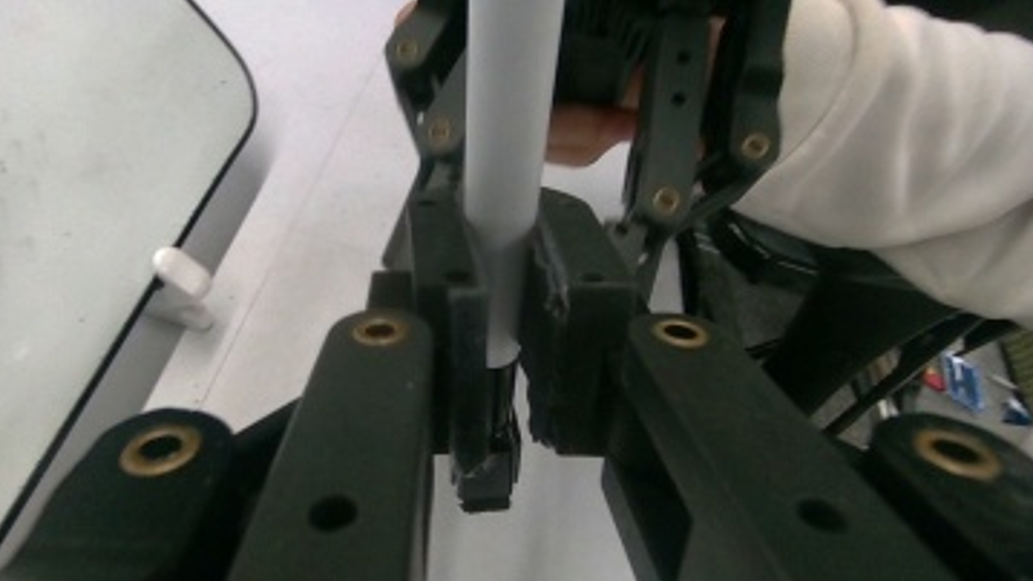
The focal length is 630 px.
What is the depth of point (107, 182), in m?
0.214
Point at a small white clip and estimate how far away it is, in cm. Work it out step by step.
Pixel: (179, 306)
Endpoints: (159, 289), (208, 289)
Span in pixels = 208 - 159 = 49 px
Physical span ~ 1.7 cm
Depth = focal length * physical span / span in pixels = 630 * 1.7 / 49 = 21.9 cm
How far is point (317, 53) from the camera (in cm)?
37.7
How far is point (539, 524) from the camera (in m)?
0.239
